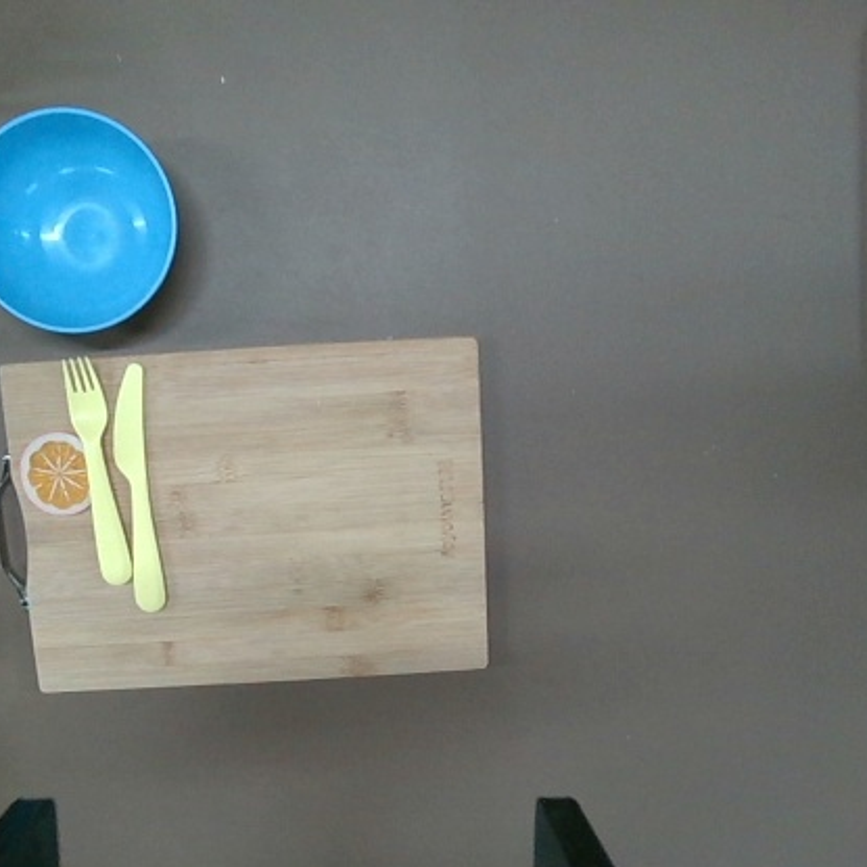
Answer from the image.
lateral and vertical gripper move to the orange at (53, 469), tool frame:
Left by 20 centimetres; up by 6 centimetres.
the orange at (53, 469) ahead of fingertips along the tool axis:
40 centimetres.
